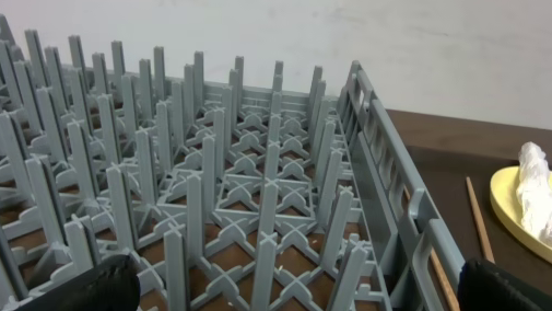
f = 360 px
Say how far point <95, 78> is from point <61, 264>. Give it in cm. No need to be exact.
The estimated distance from point <61, 264> to point <95, 78> is 26 cm.
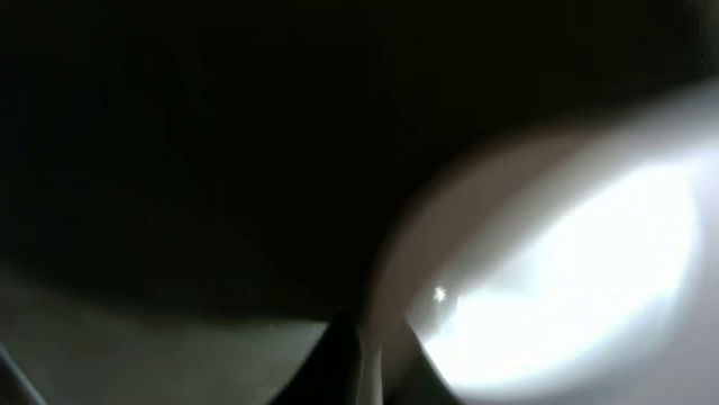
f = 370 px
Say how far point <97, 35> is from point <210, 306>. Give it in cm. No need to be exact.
The estimated distance from point <210, 306> to point <97, 35> is 7 cm.
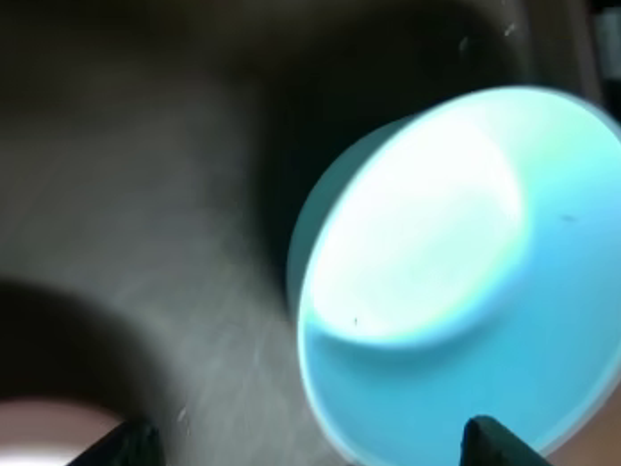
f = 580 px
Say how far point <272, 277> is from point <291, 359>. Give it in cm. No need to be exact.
The estimated distance from point <291, 359> to point <272, 277> is 3 cm.
